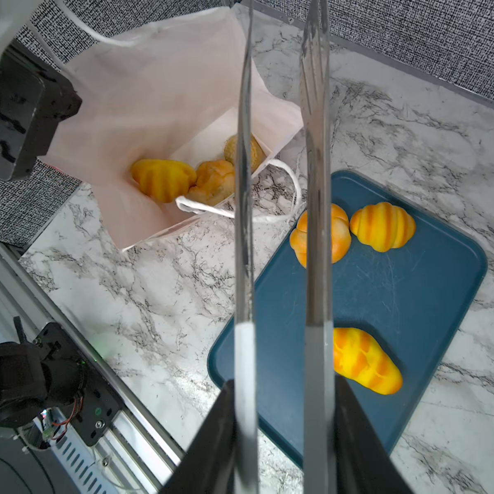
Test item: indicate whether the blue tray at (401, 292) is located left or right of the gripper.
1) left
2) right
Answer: 2) right
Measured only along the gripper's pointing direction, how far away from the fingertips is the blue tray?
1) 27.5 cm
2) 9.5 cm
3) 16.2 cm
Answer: 1) 27.5 cm
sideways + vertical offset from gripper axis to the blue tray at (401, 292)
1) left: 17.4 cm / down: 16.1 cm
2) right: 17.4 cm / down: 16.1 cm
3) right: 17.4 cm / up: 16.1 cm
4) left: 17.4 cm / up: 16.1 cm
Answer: 2) right: 17.4 cm / down: 16.1 cm
